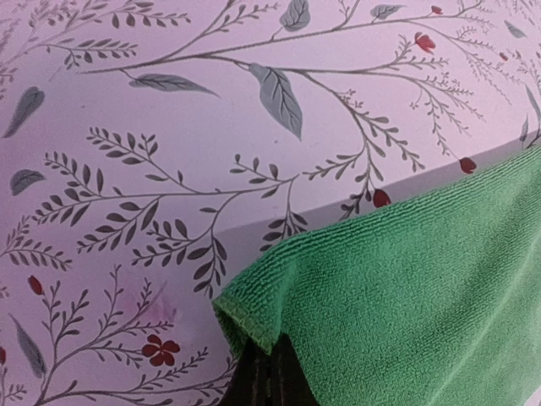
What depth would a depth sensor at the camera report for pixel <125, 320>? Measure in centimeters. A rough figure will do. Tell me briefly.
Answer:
Along the camera's viewing axis, pixel <125, 320> is 10 cm out.
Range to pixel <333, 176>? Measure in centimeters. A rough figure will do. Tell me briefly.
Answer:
The distance from the camera to pixel <333, 176> is 11 cm.
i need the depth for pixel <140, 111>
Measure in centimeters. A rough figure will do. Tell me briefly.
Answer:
Pixel <140, 111> has a depth from the camera of 11 cm.
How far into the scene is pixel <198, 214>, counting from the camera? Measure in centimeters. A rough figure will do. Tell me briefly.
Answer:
The photo places pixel <198, 214> at a depth of 11 cm.
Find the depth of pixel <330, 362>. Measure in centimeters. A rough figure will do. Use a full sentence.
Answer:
Relative to the camera, pixel <330, 362> sits at a depth of 9 cm.
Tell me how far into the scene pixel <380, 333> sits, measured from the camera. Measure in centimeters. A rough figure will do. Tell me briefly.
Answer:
Looking through the camera, pixel <380, 333> is about 10 cm away.
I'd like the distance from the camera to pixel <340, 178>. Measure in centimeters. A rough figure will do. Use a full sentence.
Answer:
The estimated depth of pixel <340, 178> from the camera is 11 cm.
